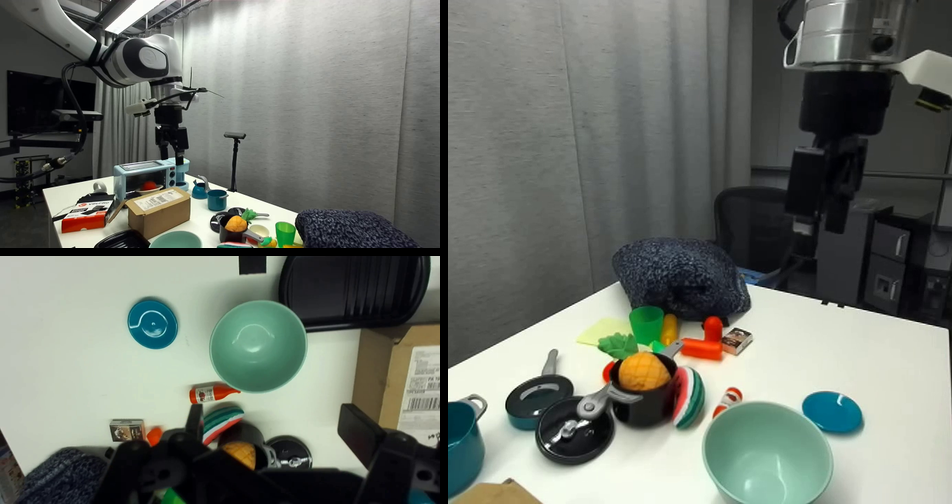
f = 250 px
Prompt: How far does the camera sit from the pineapple located at [243, 453], in centimetres? Tell me briefly.
Response: I'd estimate 52.7 centimetres.

Prompt: Tell me by how much the red bottle located at [213, 394] is farther from the camera than the surface at [156, 454]. In centimetres, please. Tell me briefly.
Response: About 42.4 centimetres.

Prompt: Do you think the surface at [420, 322] or the surface at [387, 479] is closer to the camera? Tell me briefly.
Response: It's the surface at [387, 479].

Prompt: Estimate how far from the lens the blue dish located at [153, 324] is. In centimetres, please. Tell me briefly.
Response: Close to 49.3 centimetres.

Prompt: How much distance separates the camera from the surface at [369, 283], in centimetres? Tell me briefly.
Response: It's about 45.8 centimetres away.

Prompt: I'd like the distance from the camera to the surface at [293, 293]. In centimetres, please. Tell me briefly.
Response: About 46.7 centimetres from the camera.

Prompt: What distance separates the surface at [386, 413] from the camera, in centimetres? Tell me briefly.
Response: 44.7 centimetres.

